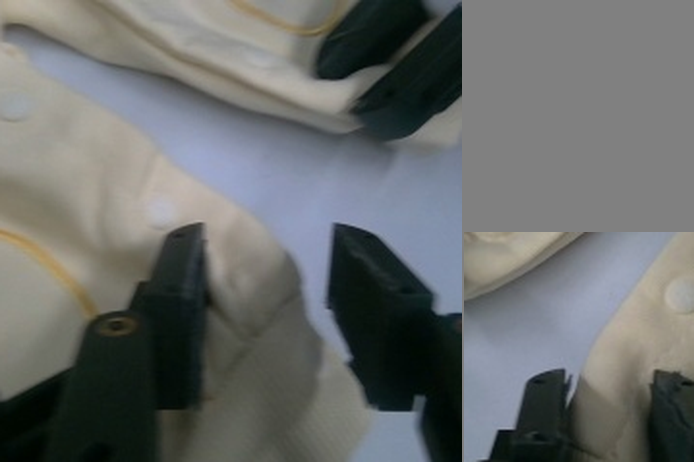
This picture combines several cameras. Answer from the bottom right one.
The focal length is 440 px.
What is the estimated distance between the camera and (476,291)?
0.142 metres

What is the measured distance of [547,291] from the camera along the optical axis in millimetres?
153

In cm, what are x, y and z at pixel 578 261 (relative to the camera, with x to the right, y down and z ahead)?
(0.0, -2.9, 15.3)

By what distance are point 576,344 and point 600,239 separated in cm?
3.8

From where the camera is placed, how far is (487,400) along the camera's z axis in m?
0.148

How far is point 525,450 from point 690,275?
0.055 metres

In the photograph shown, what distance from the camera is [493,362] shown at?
15.2cm

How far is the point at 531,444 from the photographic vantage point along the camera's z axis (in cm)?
6.9

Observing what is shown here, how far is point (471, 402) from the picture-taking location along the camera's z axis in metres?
0.150

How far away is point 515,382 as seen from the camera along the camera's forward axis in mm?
146

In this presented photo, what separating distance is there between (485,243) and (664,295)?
0.214 ft

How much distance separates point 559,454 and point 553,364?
75mm

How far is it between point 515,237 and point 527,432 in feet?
0.244

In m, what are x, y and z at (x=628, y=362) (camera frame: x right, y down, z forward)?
(0.011, 0.003, 0.096)

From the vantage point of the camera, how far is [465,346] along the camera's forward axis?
158mm

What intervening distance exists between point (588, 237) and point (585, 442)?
87 millimetres

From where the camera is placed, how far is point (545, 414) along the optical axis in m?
0.078

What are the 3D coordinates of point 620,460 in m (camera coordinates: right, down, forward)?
(0.009, 0.024, 0.090)
